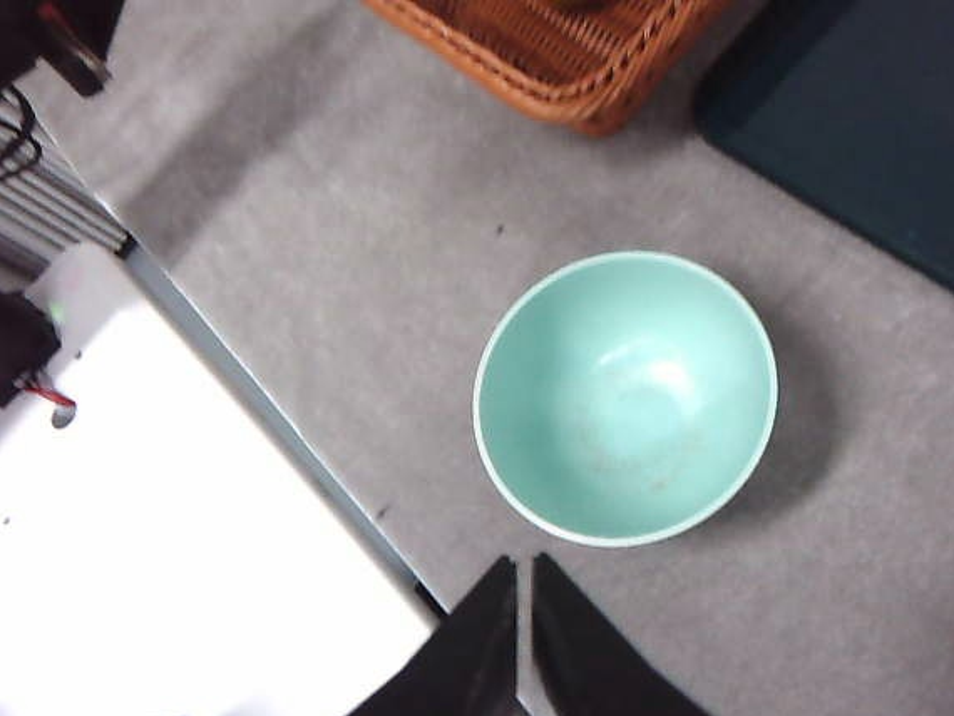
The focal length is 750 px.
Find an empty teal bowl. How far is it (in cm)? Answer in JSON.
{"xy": [625, 397], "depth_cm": 35.2}
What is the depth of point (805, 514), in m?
0.312
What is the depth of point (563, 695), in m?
0.086
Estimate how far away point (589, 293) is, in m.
0.330
